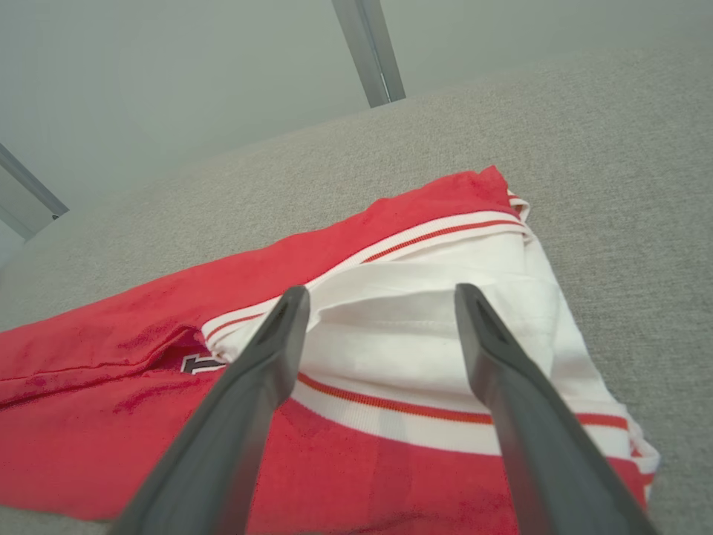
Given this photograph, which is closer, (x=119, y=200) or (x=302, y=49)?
(x=119, y=200)

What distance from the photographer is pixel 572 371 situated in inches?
4.51

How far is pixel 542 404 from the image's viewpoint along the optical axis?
0.067 metres

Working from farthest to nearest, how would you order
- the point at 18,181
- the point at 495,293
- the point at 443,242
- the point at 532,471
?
the point at 18,181
the point at 443,242
the point at 495,293
the point at 532,471

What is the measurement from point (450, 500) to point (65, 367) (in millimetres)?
239

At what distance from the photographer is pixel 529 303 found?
122mm

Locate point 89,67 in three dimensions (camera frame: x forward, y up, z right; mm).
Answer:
(765, 420, -562)

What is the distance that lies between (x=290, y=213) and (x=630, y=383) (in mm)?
231

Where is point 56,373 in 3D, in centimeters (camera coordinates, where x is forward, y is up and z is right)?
(22.9, -6.6, -18.6)

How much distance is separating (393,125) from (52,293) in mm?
368

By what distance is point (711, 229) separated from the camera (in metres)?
0.152

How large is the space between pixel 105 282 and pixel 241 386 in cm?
32.2

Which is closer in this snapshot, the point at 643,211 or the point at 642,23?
the point at 643,211

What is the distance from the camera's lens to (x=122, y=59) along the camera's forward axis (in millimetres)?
740

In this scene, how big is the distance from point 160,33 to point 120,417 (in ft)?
2.484

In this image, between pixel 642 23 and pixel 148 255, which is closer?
pixel 148 255

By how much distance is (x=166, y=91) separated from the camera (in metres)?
0.772

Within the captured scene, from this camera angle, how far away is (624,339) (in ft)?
0.452

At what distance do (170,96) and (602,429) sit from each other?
3.003 ft

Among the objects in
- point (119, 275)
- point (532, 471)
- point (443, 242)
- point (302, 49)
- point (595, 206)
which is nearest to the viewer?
point (532, 471)

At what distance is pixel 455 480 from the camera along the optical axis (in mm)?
120

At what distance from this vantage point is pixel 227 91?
29.29 inches

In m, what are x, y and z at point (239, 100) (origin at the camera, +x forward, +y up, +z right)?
(0.755, 0.343, -0.239)
